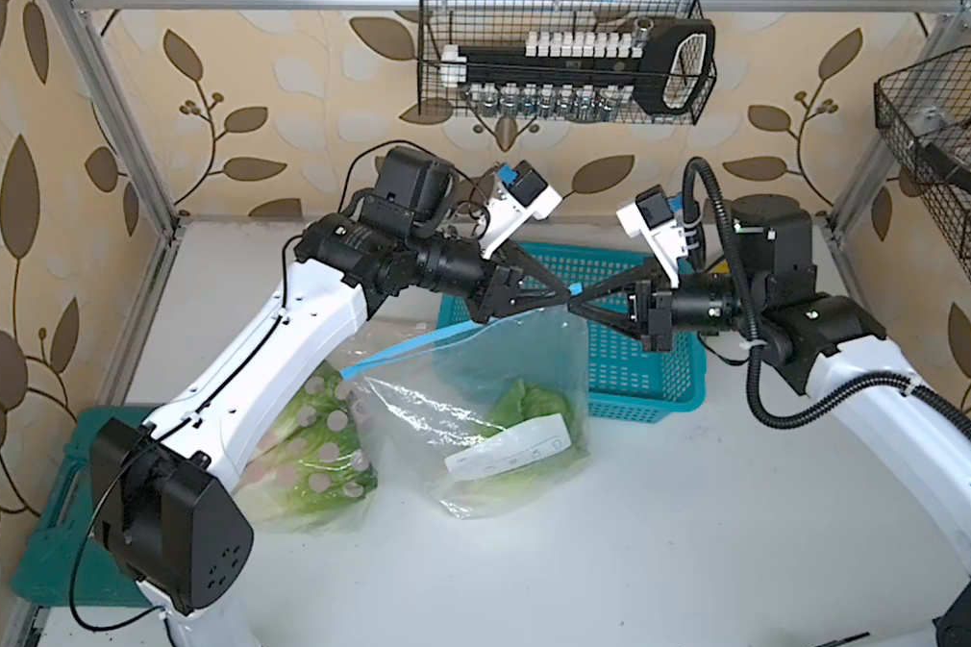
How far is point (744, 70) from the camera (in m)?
1.037
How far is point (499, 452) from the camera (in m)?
0.769
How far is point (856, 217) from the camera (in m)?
1.219
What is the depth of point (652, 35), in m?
0.817
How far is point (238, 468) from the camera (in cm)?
48.6
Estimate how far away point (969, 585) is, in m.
0.446
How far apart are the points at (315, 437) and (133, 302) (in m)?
0.514
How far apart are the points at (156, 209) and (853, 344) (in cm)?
108.8
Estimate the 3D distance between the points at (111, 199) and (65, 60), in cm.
22.9
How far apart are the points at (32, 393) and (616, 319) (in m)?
0.741
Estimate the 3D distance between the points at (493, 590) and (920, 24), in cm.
95.2
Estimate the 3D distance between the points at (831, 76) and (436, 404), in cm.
77.3
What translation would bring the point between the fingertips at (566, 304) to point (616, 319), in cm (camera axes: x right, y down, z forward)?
4.9, 1.5, -0.7
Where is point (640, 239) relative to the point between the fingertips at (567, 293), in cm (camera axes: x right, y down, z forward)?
6.0, -5.0, -5.2
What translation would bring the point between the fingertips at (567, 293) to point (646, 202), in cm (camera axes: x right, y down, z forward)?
6.3, -8.4, -6.0
